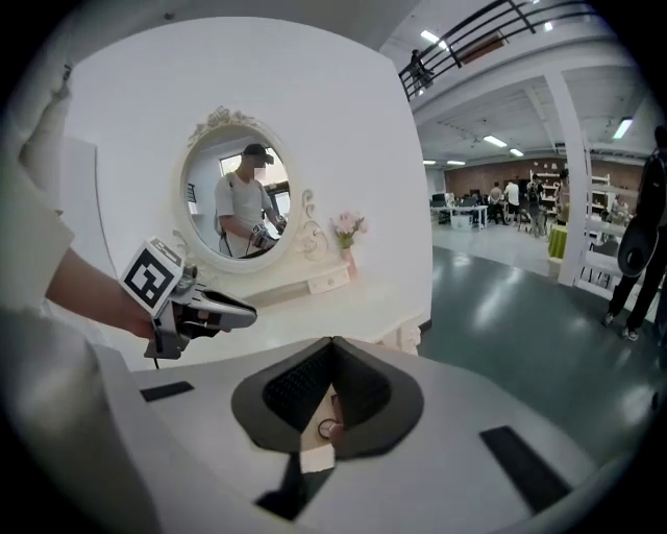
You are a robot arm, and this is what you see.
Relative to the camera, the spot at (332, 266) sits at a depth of 0.64 m.
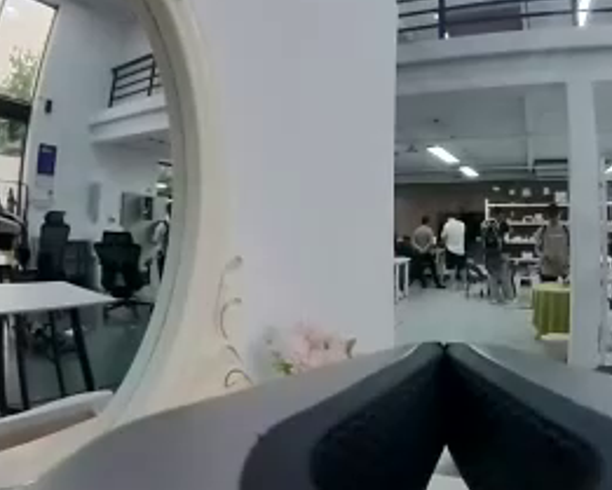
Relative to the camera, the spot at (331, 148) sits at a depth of 0.79 m.
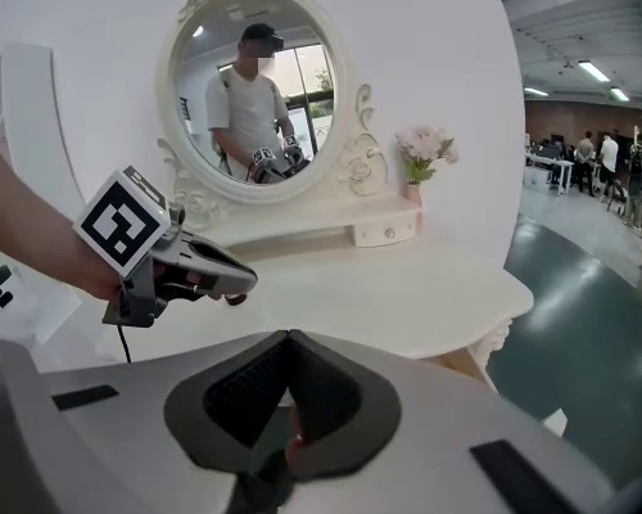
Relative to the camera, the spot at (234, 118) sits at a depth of 0.43 m.
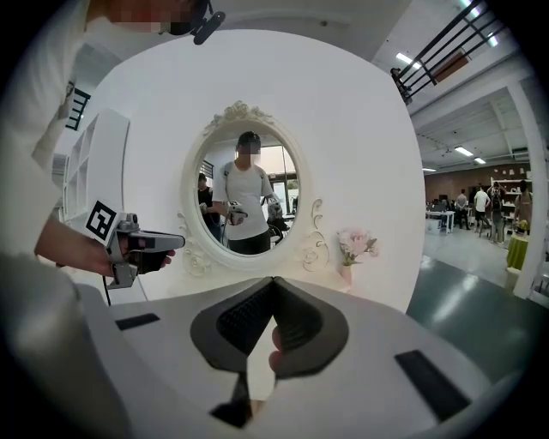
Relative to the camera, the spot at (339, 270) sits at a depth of 0.51 m.
